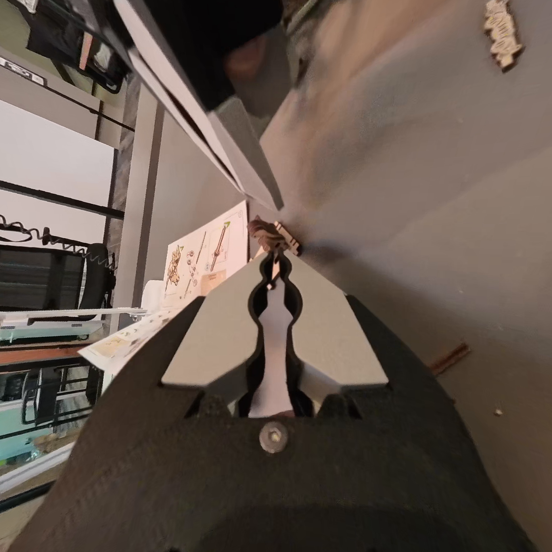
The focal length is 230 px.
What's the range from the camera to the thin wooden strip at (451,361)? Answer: Approximately 95 millimeters
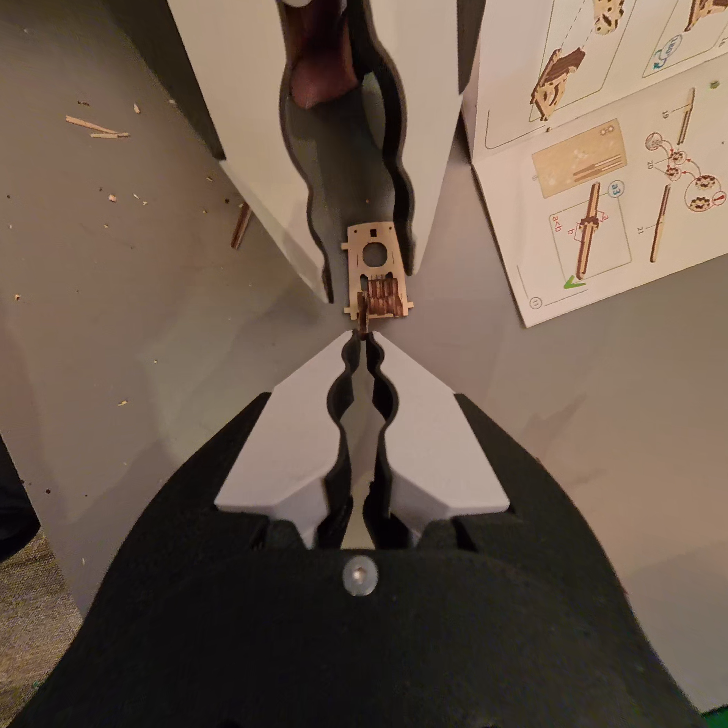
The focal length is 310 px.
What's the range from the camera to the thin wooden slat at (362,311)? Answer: Approximately 156 millimeters
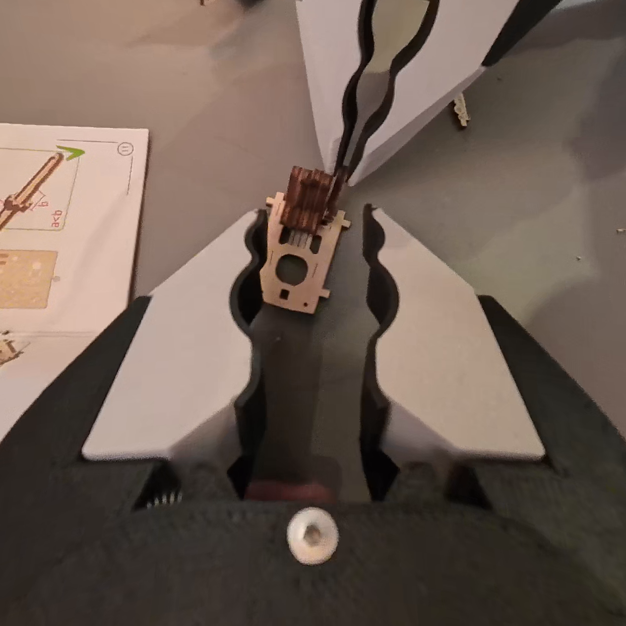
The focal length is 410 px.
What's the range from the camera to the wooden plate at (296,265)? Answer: Approximately 167 millimeters
